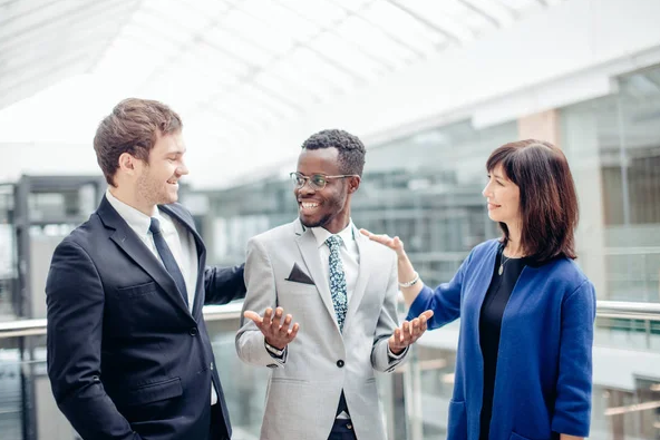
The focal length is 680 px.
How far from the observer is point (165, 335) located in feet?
6.77

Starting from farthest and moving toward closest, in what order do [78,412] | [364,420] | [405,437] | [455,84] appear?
[455,84] → [405,437] → [364,420] → [78,412]

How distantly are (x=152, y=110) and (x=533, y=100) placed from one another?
9.76 meters

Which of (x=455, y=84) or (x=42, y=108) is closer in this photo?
(x=455, y=84)

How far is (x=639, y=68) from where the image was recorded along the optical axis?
9.16m

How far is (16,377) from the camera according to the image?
122 inches

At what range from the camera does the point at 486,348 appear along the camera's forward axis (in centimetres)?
223

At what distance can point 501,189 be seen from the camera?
224 centimetres

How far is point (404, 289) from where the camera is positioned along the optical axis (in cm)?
255

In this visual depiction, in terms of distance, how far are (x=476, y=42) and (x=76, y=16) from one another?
7.55 m

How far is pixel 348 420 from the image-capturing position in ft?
7.28

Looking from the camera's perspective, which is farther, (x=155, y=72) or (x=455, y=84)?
(x=155, y=72)

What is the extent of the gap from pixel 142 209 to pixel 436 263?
12491 millimetres

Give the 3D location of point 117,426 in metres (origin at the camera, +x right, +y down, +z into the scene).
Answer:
(-0.59, 0.57, 1.89)

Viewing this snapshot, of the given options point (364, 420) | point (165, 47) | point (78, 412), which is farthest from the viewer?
point (165, 47)

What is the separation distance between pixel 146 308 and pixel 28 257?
804 cm

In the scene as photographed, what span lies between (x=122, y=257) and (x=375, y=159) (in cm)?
1423

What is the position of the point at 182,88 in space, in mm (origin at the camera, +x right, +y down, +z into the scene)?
(-4502, -4010, 20677)

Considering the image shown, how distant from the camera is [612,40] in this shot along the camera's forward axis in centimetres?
903

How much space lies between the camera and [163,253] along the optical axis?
218cm

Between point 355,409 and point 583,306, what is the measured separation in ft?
2.59

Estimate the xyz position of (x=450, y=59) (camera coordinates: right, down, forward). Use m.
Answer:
(2.19, -2.90, 12.27)

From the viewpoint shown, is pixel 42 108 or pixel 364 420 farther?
pixel 42 108
